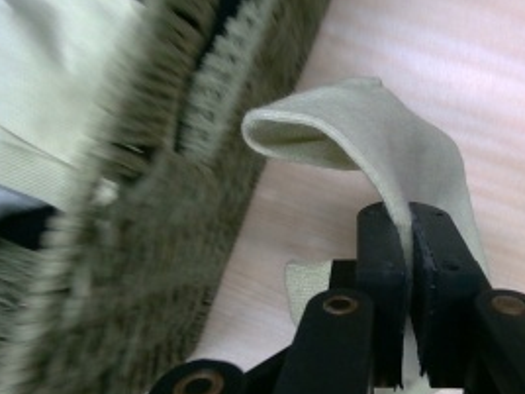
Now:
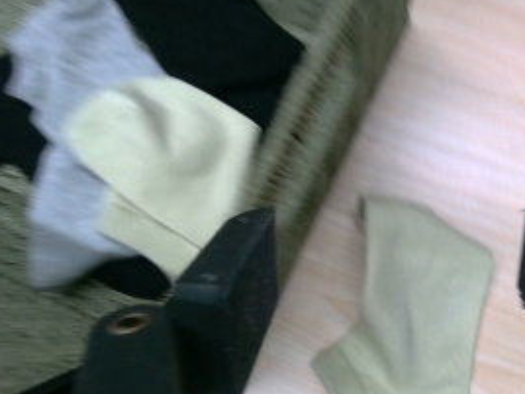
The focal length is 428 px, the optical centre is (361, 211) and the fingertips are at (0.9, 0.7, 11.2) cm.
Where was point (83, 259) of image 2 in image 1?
out of view
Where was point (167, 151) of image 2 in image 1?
[59, 66]
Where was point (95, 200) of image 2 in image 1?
out of view
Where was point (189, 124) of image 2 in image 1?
[85, 27]
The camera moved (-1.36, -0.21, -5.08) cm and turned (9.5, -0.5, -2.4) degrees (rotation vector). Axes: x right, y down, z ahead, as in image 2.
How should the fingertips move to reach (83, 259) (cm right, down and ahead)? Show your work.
Match in image 1: out of view, so can't triangulate
Estimated depth ≈ 23.0 cm
Right of the camera ≈ -15.1 cm
Down from the camera ≈ 2.6 cm
Offset = (right, down, depth) - fingertips = (-15.1, 2.6, 23.0) - (0.9, 0.7, 11.2) = (-16.0, 1.9, 11.8) cm
Between the fingers? no
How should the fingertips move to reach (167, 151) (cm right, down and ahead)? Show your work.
Match in image 1: (59, 66)
Lens distortion: small
Corrected for the turn = (59, 66) rotated by (-9.5, 0.5, 2.4) degrees = (82, 131)
Shift in x = 82 - 167 = -85 px
Pixels from centre = 82 - 361 = -279 px
Depth = (focal length × move right - pixels from centre × move ahead) / shift = (428 × (-1.36) - (-279) × (-5.08)) / (-85) = (-582.08 - 1417.32) / (-85) = -1999.4 / (-85) = 23.5 cm
Right of the camera = (x - centre x) × depth / focal length = (167 - 361) × 23.5 / 428 = -10.7 cm
Down from the camera = (y - centre y) × depth / focal length = (151 - 211) × 23.5 / 428 = -3.3 cm
Offset = (right, down, depth) - fingertips = (-10.7, -3.3, 23.5) - (0.9, 0.7, 11.2) = (-11.6, -4.0, 12.3) cm
Between the fingers? no
